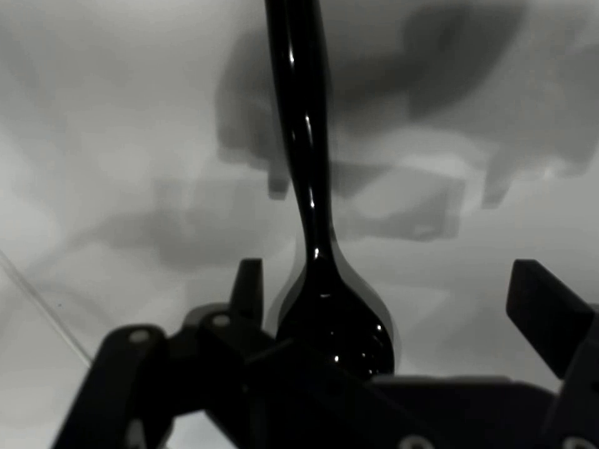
Q: Identify the one closer to the camera: the spot at pixel column 433, row 401 or the spot at pixel column 46, row 315.
A: spot at pixel column 433, row 401
Q: I wonder if the spot at pixel column 22, row 111 is further away from the camera than the spot at pixel column 9, row 307. Reply YES or NO.
A: NO.
Q: Camera-to-spot at pixel column 273, row 140 range? Use meters. Number only.
A: 0.197
Q: Check: the spot at pixel column 399, row 130 nearer than 0.1m to camera? Reply YES or NO.
A: NO.
